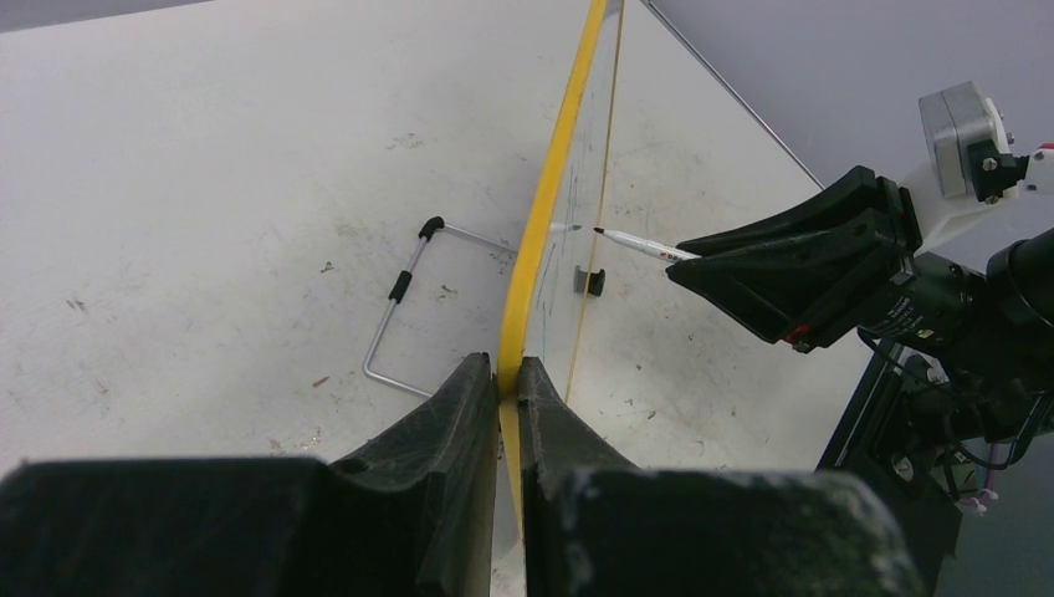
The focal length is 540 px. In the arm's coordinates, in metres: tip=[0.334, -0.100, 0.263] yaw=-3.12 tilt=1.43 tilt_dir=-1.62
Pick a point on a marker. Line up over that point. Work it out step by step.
Marker: at (649, 248)
Spot straight below the gripper: (505, 366)
Offset right in the image: about 0.141 m
Offset up in the image: about 0.154 m
Image right, in the arm's axes = (cos(yaw), sin(yaw)) = (cos(-3.12), sin(-3.12)) = (-1.000, -0.022)
Image up, in the arm's axes = (-sin(yaw), cos(yaw)) = (0.022, -1.000)
Move = offset right * image right + offset up * image up = 0.141 * (-1.000, -0.022) + 0.154 * (0.022, -1.000) = (-0.138, -0.157) m
Target = tip + move = (0.334, -0.100) + (-0.138, -0.157) = (0.196, -0.257) m
Length of the move = sqrt((-0.138)^2 + (-0.157)^2) = 0.209 m
Lined up before moving (within 0.02 m)? 0.209 >= 0.02, so no
